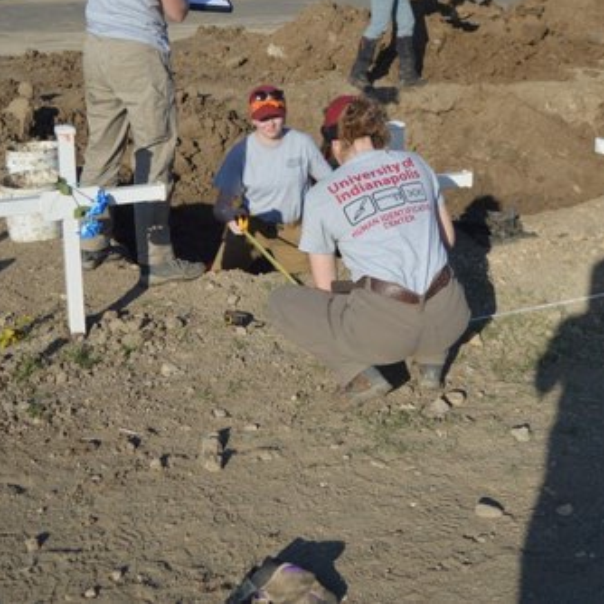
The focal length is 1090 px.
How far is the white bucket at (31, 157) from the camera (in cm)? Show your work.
Edge pixels: (5, 158), (56, 156)
Physical size ≈ 28.6 cm
Apparent size = √((56 − 5)² + (158 − 156)²) = 51 px
Depth = focal length × physical size ÷ apparent size = 1090 × 28.6 ÷ 51 = 611.3 cm
